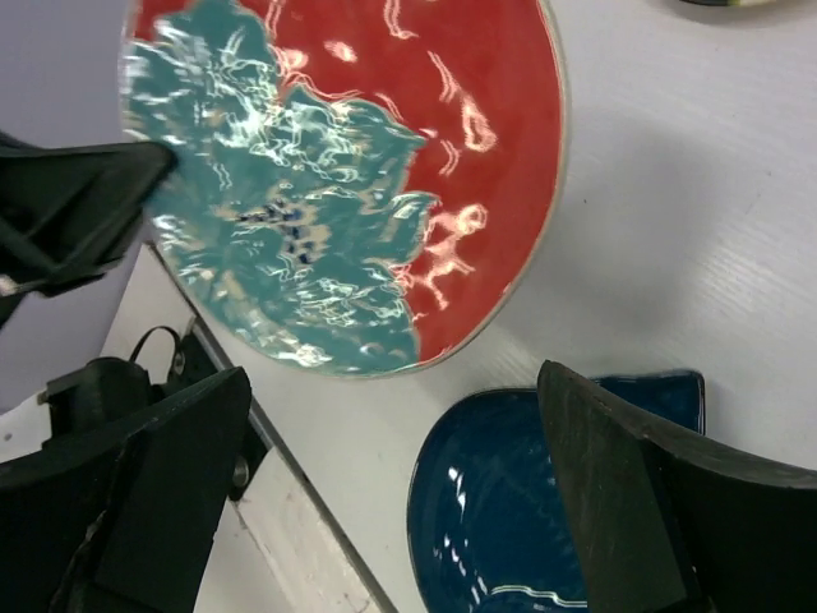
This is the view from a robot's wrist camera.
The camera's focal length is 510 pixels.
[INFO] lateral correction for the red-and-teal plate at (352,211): left
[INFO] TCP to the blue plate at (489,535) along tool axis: 0.9 cm
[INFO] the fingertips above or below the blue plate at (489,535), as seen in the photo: above
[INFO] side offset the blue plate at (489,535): right: 5.3 cm
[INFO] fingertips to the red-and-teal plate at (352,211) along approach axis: 8.8 cm
